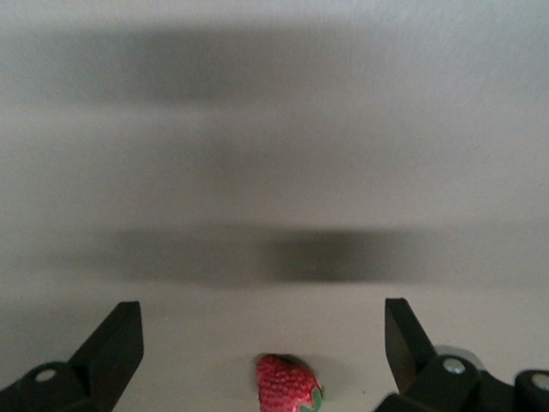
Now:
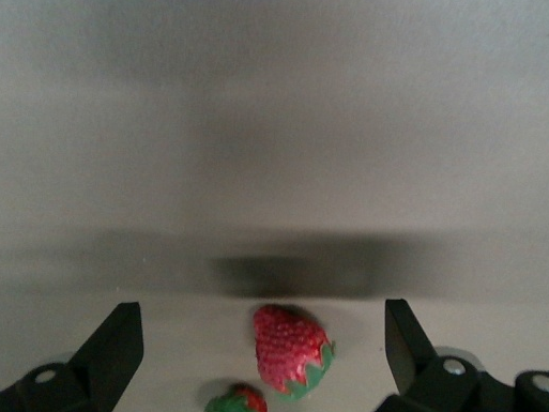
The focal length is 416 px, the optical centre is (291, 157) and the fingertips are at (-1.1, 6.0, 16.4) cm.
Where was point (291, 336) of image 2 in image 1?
[288, 382]
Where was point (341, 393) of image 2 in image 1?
out of view
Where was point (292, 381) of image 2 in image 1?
out of view
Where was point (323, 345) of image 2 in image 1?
[314, 389]
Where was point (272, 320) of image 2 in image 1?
[272, 369]
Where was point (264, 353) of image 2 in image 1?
[266, 397]
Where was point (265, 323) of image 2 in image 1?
[266, 371]
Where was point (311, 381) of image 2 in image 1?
out of view
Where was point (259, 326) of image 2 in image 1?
[261, 374]
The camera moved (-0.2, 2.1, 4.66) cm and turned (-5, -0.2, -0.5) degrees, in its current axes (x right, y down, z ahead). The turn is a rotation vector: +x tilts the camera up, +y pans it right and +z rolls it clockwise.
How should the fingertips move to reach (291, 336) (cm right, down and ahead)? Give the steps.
Match in image 1: (288, 382)
Lens distortion: small
With the camera's turn undone = (288, 382) rotated by (5, 0.2, 0.5) degrees = (288, 337)
Disparity in x = 288 - 291 = -3 px, too small to triangulate
Estimated depth: about 16.6 cm
Right of the camera = (x - centre x) * depth / focal length = (291 - 291) * 16.6 / 416 = 0.0 cm
Down from the camera = (y - centre y) * depth / focal length = (336 - 157) * 16.6 / 416 = 7.1 cm
From the fingertips = (right, down, depth) - fingertips = (0.0, 7.1, 16.6) - (-1.1, 6.0, 16.4) = (1.1, 1.1, 0.2) cm
If I closed now, would that point be between the fingertips? maybe
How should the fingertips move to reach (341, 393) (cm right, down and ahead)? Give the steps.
Match in image 1: out of view, so can't triangulate
Estimated depth: about 20.0 cm
Right of the camera: about 2.4 cm
Down from the camera: about 11.5 cm
From the fingertips = (right, down, depth) - fingertips = (2.4, 11.5, 20.0) - (-1.1, 6.0, 16.4) = (3.5, 5.5, 3.6) cm
If I closed now, would that point be between the fingertips? no
